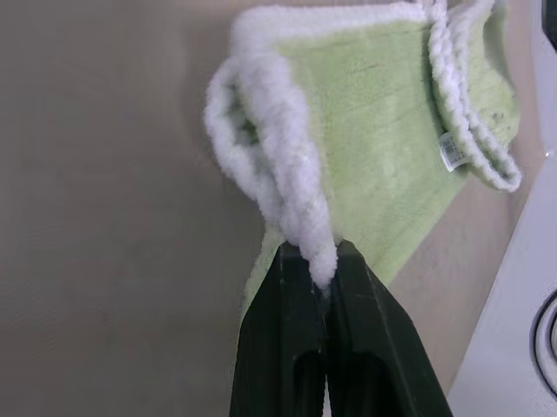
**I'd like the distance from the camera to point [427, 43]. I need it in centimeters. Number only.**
16.2

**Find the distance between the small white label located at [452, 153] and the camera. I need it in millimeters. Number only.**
176

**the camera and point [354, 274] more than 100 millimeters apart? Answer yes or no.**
No

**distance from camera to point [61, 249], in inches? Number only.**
2.8

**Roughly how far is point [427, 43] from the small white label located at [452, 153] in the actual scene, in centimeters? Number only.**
5.6

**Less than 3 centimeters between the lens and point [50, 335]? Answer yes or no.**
No

